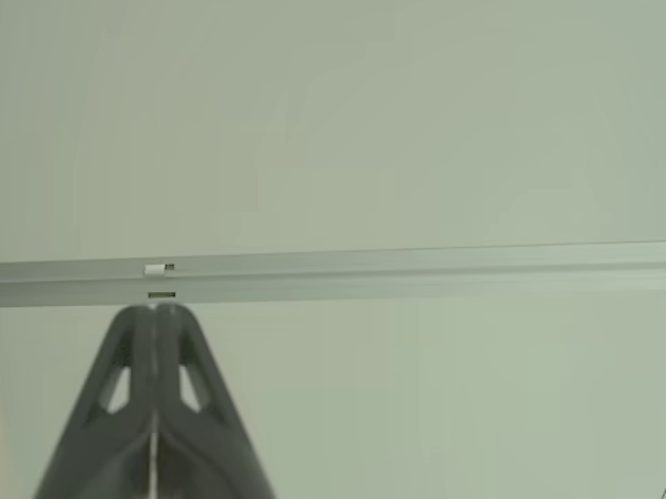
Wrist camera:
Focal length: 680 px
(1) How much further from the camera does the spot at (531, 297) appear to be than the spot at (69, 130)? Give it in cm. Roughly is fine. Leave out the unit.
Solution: 25
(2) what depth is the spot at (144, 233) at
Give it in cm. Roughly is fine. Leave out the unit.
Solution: 78
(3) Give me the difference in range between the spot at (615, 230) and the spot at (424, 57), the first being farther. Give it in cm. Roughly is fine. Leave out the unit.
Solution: 16
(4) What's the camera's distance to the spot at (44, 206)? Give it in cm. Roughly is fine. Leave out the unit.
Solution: 73
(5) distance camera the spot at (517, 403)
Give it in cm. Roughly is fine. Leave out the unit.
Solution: 103
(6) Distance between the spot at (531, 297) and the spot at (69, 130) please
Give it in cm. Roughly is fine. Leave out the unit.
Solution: 61
